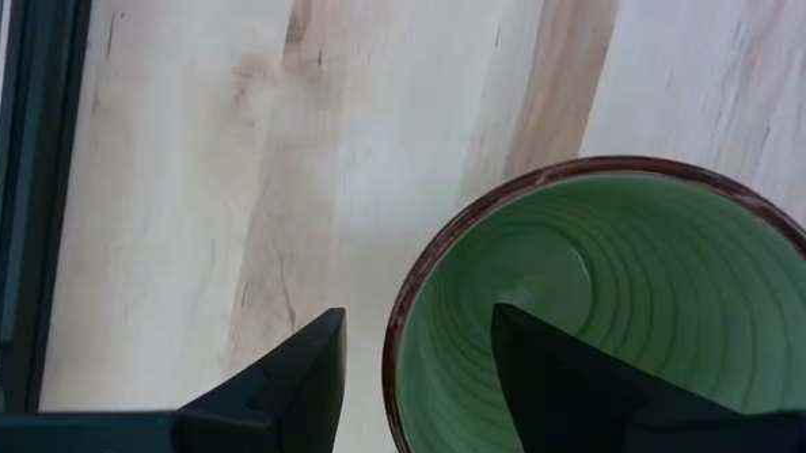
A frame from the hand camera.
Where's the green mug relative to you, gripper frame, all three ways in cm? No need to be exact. right: 7, up: 1, forward: 4
